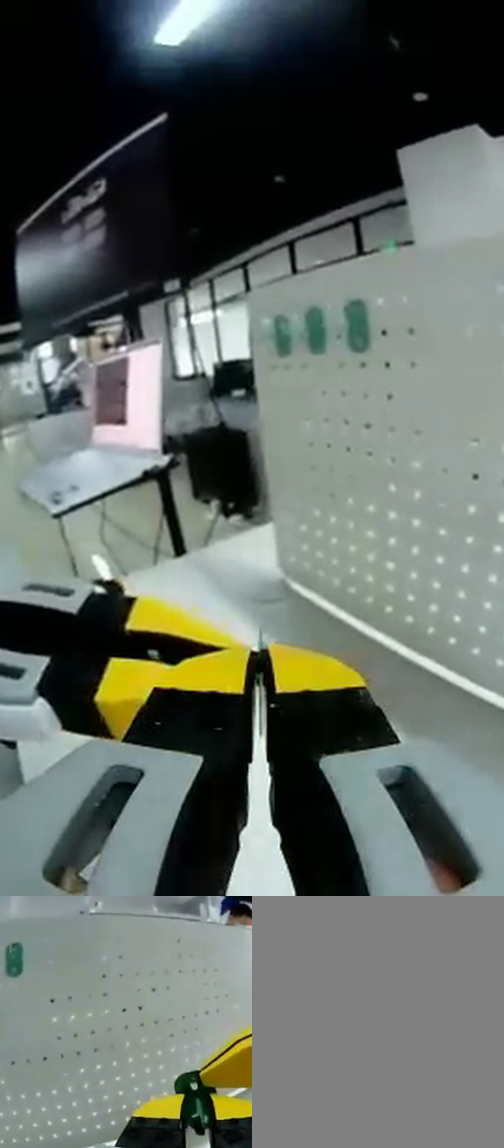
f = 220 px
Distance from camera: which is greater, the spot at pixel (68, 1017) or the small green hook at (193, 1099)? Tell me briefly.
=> Probably the spot at pixel (68, 1017).
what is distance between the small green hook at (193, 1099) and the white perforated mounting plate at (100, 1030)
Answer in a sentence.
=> The distance is about 8.6 in.
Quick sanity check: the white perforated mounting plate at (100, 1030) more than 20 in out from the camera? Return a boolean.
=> false
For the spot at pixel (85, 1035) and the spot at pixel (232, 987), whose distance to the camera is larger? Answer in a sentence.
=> It's the spot at pixel (232, 987).
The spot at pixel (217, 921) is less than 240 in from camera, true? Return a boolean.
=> true
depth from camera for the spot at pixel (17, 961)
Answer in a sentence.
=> The camera is 10.3 in from the spot at pixel (17, 961).
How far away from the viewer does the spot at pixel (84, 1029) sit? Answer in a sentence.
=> It's about 12.0 in away.
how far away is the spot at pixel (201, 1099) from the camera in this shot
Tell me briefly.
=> Roughly 4.2 in from the viewpoint.
